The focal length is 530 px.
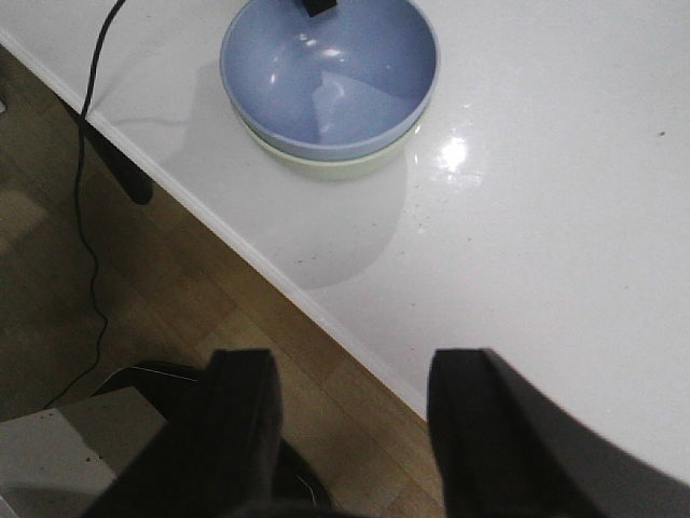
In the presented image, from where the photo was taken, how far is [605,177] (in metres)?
0.378

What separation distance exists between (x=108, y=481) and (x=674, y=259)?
2.117ft

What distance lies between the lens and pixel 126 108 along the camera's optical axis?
408 mm

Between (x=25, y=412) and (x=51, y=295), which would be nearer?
(x=25, y=412)

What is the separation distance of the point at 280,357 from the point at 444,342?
31.78 inches

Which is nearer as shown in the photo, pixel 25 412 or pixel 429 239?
pixel 429 239

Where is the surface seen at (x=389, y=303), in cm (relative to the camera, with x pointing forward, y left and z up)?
(34.5, -3.1, -3.7)

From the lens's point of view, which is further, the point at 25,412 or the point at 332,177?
the point at 25,412

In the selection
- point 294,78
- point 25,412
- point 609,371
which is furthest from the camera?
point 25,412

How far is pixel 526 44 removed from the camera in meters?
0.425

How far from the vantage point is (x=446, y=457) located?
0.313 feet

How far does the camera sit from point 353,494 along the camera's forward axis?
3.300 ft

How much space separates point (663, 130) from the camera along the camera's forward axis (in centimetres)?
39.2

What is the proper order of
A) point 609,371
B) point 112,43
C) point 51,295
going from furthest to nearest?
point 51,295
point 112,43
point 609,371

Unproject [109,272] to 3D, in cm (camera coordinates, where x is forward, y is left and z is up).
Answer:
(118.7, 51.5, -5.8)

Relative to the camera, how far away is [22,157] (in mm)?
1294

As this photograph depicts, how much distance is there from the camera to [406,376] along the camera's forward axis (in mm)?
328

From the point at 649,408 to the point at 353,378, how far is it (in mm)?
796

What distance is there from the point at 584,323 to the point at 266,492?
29.6 cm

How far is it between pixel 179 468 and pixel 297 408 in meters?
1.031

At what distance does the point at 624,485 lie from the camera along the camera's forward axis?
0.068 metres

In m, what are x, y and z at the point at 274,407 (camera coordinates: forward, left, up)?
(0.106, 0.013, -0.032)

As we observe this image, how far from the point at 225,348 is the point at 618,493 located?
1100mm
